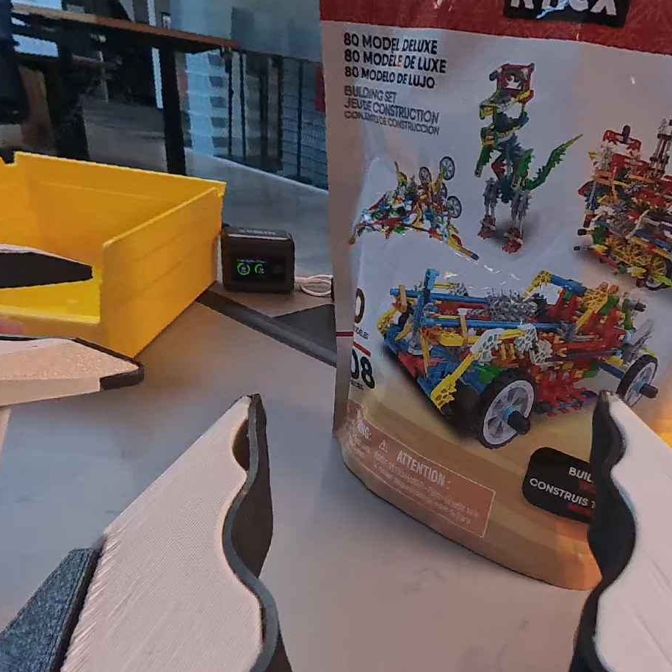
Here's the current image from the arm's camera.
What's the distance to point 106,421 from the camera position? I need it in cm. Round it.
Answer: 43 cm
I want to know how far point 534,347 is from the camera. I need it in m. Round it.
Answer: 0.27 m
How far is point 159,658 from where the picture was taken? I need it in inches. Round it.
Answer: 3 in
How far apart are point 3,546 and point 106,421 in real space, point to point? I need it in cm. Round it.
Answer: 13 cm
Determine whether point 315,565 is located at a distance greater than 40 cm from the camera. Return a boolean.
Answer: false
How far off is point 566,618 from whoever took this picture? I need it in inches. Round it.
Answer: 10 in
